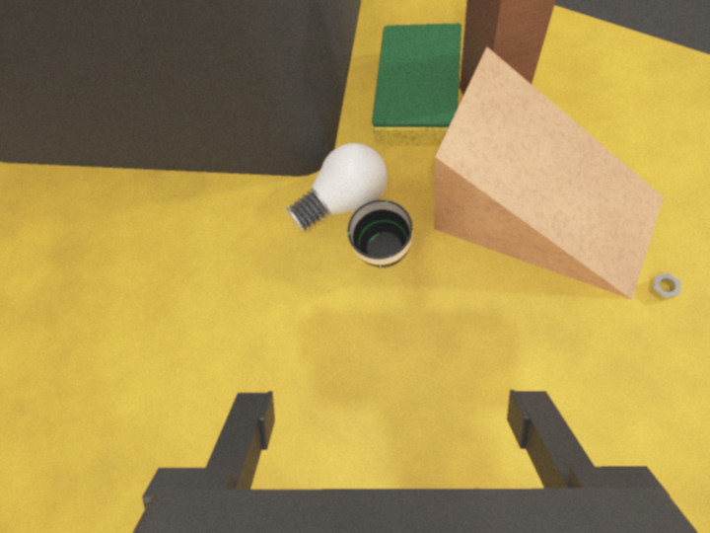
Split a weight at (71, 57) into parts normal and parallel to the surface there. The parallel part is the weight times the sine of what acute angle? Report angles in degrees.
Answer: 90
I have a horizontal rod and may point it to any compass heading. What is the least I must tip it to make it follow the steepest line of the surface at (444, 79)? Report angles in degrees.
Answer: 0
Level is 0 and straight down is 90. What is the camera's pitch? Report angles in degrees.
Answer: 68
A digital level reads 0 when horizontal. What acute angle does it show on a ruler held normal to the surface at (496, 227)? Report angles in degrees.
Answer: 0
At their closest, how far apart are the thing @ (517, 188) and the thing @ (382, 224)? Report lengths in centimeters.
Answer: 2
